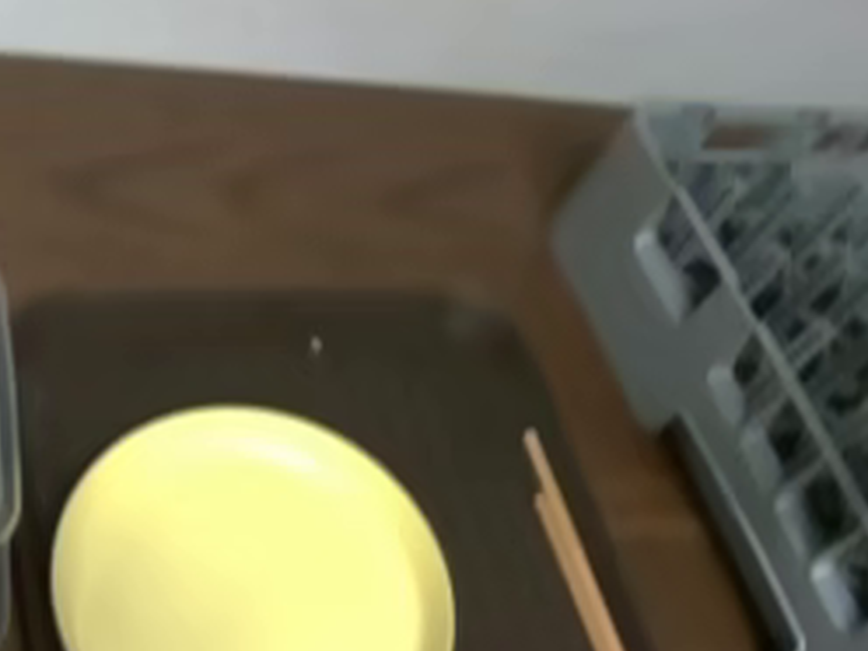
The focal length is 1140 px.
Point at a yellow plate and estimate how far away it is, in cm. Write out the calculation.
Pixel: (253, 579)
Edges: (54, 596), (449, 596)
Apparent size = 449 - 54 = 395 px
Real size ~ 18.1 cm
Distance = focal length * real size / apparent size = 1140 * 18.1 / 395 = 52.2 cm
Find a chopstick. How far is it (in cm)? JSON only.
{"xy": [554, 516], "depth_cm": 59.6}
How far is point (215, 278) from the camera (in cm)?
61.8
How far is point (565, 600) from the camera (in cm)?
57.6
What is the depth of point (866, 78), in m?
0.855
